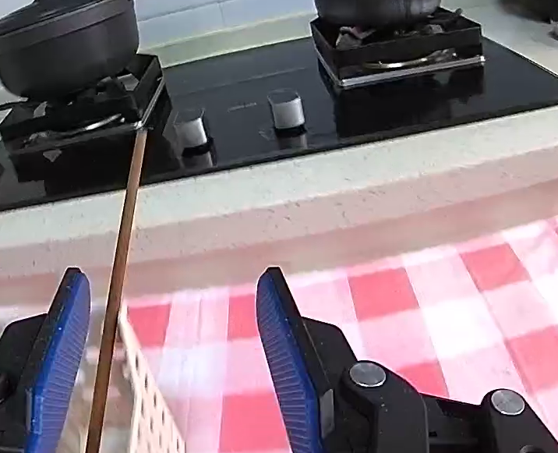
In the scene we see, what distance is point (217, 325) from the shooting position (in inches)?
16.82

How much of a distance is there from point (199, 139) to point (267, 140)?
0.071 metres

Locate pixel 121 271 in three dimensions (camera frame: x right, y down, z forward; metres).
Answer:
(-0.079, 0.024, 0.234)

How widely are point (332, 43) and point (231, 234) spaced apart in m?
0.321

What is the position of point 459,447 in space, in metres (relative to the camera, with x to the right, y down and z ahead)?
(0.035, 0.041, 0.078)

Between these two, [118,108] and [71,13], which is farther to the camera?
[118,108]

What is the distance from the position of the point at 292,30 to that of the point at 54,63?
48.0 centimetres

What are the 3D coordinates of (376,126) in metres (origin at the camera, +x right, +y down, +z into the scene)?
(0.103, -0.100, 0.488)

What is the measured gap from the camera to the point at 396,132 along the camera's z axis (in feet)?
1.531

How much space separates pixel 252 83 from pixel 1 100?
598 mm

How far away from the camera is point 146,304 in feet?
1.518

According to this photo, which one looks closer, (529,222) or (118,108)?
(529,222)

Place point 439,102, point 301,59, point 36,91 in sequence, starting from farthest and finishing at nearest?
point 301,59, point 36,91, point 439,102

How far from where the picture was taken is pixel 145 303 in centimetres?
46.3

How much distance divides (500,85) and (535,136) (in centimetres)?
12.6

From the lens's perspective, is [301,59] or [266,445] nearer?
[266,445]

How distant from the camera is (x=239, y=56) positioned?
0.805m

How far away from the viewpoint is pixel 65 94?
583mm

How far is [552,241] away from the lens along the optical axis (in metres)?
0.432

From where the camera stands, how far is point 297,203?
0.405 metres

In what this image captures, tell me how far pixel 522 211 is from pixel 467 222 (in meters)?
0.067

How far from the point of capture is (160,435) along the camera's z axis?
10.39 inches

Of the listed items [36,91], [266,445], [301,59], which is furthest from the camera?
[301,59]
